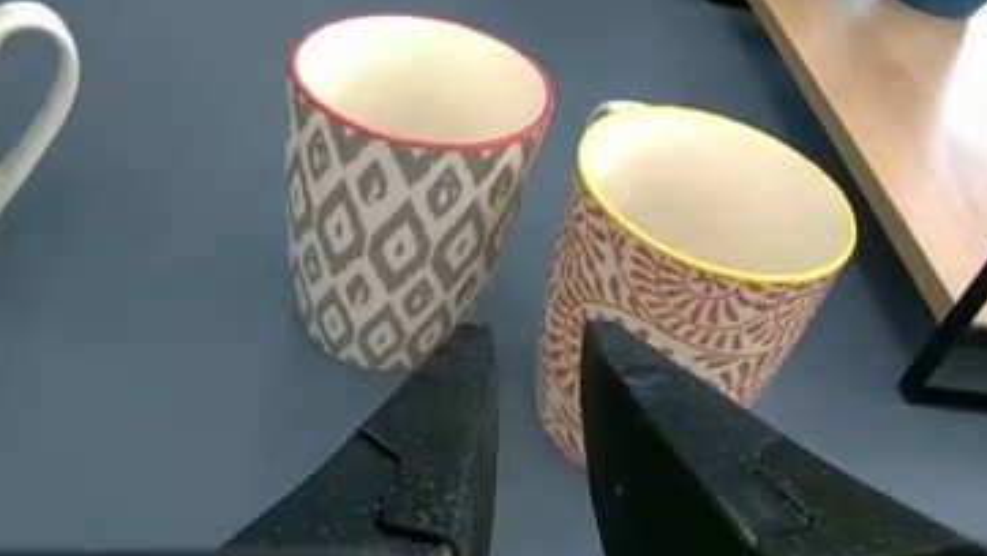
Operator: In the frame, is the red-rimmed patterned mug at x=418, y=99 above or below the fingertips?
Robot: Above
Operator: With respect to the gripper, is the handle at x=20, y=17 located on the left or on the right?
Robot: Left
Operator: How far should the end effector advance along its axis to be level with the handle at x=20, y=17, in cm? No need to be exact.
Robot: About 18 cm
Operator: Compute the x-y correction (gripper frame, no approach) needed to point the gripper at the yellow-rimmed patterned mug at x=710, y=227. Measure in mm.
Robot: 63 mm right; 43 mm down
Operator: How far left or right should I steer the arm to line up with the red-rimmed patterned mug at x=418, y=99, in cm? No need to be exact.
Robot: 3 cm left
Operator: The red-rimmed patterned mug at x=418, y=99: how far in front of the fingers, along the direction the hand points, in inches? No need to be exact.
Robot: About 8 in
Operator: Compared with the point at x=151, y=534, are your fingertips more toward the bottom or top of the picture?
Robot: Top
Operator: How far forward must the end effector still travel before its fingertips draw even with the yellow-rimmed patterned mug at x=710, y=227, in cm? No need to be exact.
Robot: About 17 cm
